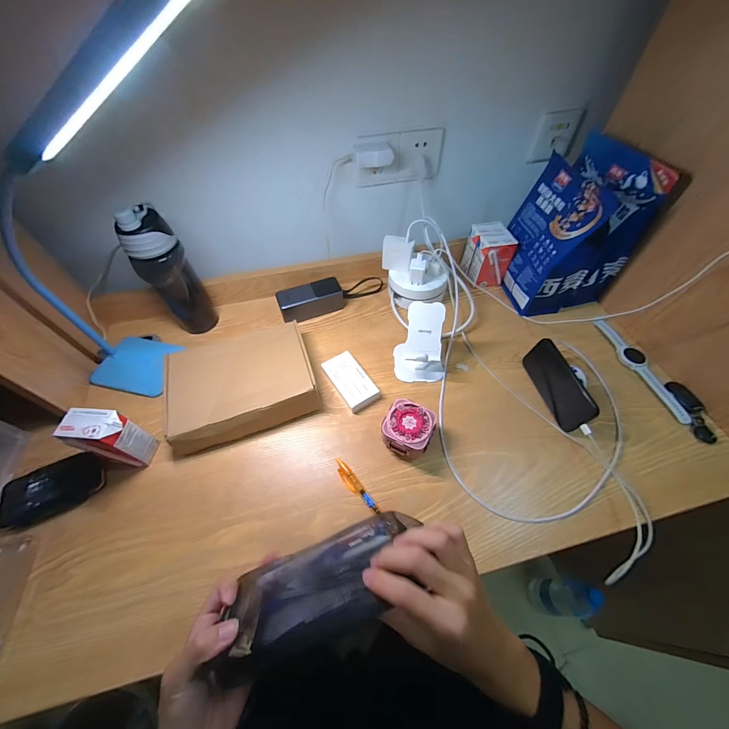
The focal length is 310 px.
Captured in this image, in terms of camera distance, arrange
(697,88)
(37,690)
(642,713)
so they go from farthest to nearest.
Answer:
(642,713) > (697,88) > (37,690)

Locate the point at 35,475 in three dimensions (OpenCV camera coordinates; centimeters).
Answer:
(-47.0, 15.8, 44.3)

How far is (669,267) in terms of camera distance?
517 mm

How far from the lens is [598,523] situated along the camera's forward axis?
0.42 meters

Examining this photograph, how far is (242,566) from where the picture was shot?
1.320ft

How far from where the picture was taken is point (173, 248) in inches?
19.53

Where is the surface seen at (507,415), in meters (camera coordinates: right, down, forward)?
(0.235, 0.084, 0.509)

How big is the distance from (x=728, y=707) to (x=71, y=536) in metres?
1.24

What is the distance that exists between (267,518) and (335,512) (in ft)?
0.31

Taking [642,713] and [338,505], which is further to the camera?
[642,713]

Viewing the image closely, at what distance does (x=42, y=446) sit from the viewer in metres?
0.49

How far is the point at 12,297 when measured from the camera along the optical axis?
17.07 inches

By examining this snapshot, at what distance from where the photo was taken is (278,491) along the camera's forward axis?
44.8cm

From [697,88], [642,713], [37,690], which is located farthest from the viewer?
[642,713]

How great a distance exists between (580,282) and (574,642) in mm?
1032

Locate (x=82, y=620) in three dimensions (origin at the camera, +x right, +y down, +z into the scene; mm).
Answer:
(-334, 304, 368)

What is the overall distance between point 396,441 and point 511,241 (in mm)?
466

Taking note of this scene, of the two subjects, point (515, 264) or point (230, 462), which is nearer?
point (230, 462)

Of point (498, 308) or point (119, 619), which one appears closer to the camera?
point (119, 619)

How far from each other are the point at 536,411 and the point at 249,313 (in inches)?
22.49

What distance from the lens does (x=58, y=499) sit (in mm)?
435

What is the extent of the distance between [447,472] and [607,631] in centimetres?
84.5

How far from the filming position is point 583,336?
24.78 inches
